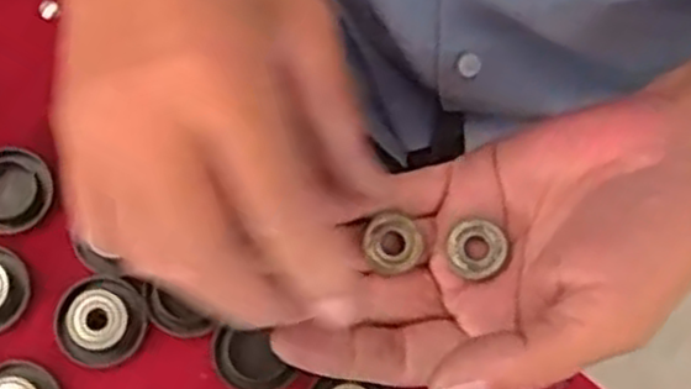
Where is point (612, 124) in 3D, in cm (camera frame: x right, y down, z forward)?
(9.0, -2.4, 31.9)

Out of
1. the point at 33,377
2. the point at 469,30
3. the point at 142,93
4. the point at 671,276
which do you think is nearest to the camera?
the point at 142,93

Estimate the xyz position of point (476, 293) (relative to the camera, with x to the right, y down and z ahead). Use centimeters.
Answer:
(4.6, 3.5, 32.5)

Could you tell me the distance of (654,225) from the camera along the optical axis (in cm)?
28.8

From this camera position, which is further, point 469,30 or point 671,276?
point 469,30

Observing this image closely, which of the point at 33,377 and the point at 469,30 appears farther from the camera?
the point at 469,30

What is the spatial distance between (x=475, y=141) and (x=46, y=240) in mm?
229

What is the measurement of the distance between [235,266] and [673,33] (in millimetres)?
244

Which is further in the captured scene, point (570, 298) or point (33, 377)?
point (33, 377)

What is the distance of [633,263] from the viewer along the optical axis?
0.937 feet

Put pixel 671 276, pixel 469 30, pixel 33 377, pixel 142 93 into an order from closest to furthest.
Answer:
pixel 142 93
pixel 671 276
pixel 33 377
pixel 469 30

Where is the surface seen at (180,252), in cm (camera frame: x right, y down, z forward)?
(-4.8, 1.7, 26.2)

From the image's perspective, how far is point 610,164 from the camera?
1.034ft

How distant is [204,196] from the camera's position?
25.6 cm

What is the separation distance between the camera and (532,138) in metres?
0.33

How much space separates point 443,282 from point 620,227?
0.07 meters

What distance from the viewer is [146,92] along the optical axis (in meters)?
0.25

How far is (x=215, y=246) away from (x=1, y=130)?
0.447ft

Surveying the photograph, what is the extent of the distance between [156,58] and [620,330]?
0.16 metres

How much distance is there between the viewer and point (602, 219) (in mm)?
298

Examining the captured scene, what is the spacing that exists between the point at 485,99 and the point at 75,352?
8.97 inches

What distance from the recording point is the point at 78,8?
27.8cm

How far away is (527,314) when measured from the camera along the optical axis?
12.05 inches
